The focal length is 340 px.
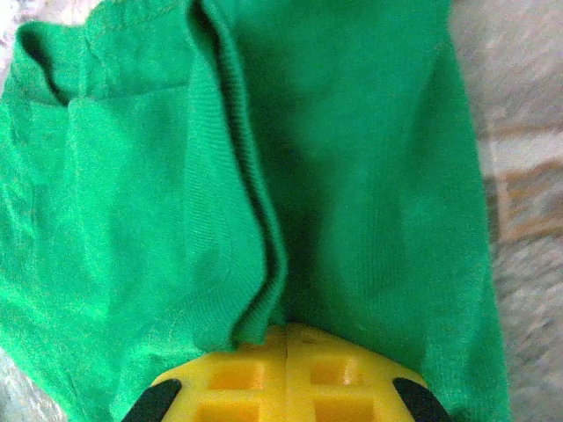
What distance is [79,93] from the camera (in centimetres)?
13.3

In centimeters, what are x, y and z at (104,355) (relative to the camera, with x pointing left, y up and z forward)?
(7.0, -5.6, 13.3)

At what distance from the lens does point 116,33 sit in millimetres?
117

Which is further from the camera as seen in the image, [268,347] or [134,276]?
[134,276]

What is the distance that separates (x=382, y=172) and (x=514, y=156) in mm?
23

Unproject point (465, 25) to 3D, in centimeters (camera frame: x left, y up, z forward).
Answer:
(-3.4, 3.4, 6.2)

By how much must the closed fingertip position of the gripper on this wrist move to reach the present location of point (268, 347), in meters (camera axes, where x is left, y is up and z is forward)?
(0.004, 0.005, -0.017)

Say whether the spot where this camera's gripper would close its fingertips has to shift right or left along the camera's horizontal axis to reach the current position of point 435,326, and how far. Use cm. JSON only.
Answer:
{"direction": "right", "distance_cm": 2.9}

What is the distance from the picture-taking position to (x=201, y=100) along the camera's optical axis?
0.087m

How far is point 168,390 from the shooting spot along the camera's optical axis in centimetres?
6.1

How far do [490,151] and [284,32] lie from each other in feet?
0.164

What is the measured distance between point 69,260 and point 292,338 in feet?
0.360

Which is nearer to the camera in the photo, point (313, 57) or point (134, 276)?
point (313, 57)

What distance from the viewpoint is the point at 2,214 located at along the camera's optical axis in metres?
0.167

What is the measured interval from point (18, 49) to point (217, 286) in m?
0.148

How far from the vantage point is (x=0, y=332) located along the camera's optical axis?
6.81 inches

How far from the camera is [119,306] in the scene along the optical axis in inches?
4.88

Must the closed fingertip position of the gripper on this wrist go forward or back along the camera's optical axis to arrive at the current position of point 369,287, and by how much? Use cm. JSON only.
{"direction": "back", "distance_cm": 2.0}

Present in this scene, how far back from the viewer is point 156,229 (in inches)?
4.34

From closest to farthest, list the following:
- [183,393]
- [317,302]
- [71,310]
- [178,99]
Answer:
[183,393] → [317,302] → [178,99] → [71,310]

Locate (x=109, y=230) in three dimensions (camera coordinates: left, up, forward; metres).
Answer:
(0.061, -0.007, 0.121)

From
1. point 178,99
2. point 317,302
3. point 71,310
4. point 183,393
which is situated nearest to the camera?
point 183,393

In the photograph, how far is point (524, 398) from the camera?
6.5 centimetres

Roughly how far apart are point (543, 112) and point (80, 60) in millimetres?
151

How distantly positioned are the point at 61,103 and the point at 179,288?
10.0 cm

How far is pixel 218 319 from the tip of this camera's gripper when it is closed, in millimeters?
21
